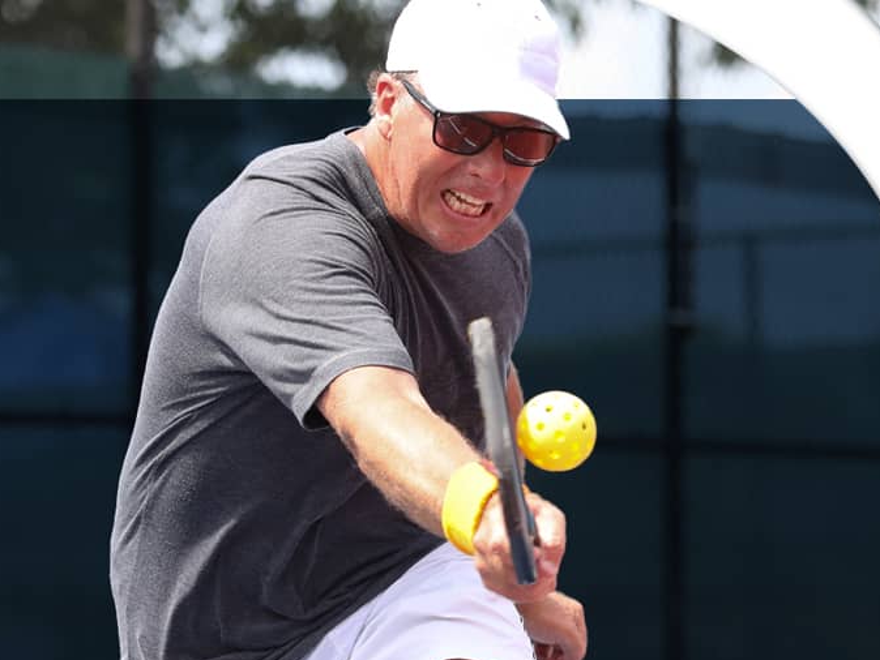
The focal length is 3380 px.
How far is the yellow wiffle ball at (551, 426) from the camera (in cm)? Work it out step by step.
Edges: (556, 390), (556, 472)
Physical span: about 10.5 cm
Apparent span = 472 - 390 = 82 px
Distance from the camera = focal length * physical span / apparent span = 3380 * 10.5 / 82 = 432.8 cm
